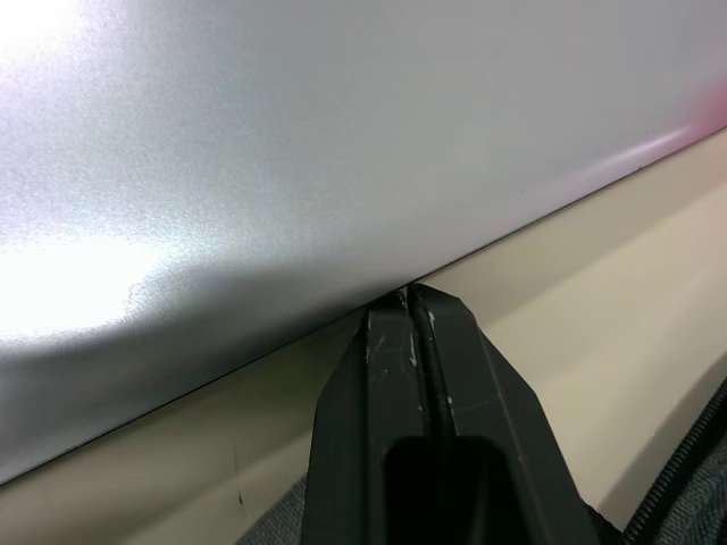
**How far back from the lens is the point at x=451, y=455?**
5.8 cm from the camera.

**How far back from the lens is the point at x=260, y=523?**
8.1 cm from the camera.

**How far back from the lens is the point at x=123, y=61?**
6.2 cm from the camera.

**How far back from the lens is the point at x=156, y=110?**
6.5 cm from the camera.

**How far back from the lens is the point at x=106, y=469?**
7.9 cm from the camera.

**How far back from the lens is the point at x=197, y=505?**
8.2 cm from the camera.

